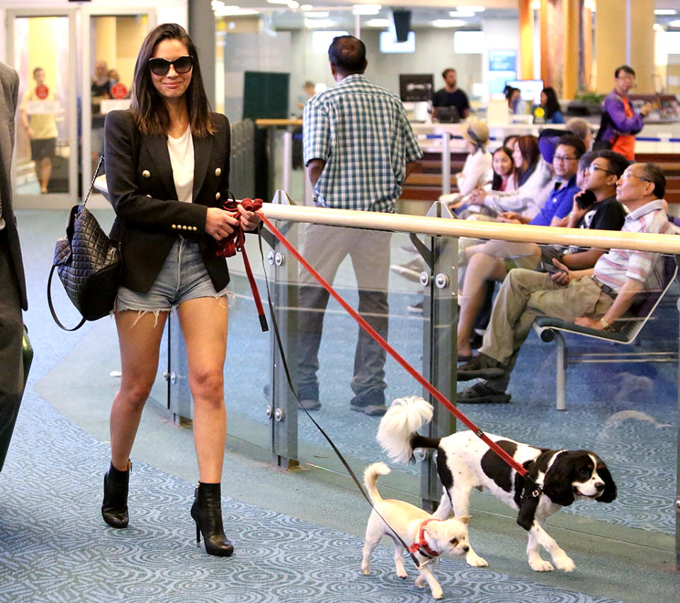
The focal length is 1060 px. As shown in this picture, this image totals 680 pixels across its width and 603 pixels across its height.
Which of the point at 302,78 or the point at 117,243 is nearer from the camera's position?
the point at 117,243

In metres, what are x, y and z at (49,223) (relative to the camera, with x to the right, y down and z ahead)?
(-3.58, -0.96, 13.07)

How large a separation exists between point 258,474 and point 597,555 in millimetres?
1358

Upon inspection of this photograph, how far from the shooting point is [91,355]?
6199mm

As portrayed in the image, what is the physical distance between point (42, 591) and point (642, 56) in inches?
803

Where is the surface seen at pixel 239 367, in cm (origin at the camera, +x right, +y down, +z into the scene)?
(-42, 28, 443)

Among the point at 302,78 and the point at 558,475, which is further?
the point at 302,78

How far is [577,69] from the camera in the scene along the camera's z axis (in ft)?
69.9

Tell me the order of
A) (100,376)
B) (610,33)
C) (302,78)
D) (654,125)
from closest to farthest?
(100,376), (654,125), (302,78), (610,33)

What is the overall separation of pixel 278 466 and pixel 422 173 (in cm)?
889

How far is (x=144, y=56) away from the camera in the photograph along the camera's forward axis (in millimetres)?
2963

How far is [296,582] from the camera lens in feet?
9.55

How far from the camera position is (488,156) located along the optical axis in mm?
8859

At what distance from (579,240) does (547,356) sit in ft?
1.52

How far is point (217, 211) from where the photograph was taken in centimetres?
298

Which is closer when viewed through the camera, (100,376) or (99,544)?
(99,544)

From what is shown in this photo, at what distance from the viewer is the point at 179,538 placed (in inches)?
127

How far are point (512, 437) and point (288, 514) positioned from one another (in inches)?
30.9

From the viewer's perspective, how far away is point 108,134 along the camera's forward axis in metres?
3.02

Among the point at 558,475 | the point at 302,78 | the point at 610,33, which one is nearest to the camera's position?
the point at 558,475

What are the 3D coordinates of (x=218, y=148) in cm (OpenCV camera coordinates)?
(-35, -45, 308)

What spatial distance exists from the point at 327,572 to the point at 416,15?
18166 millimetres

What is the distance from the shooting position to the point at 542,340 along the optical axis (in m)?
3.39
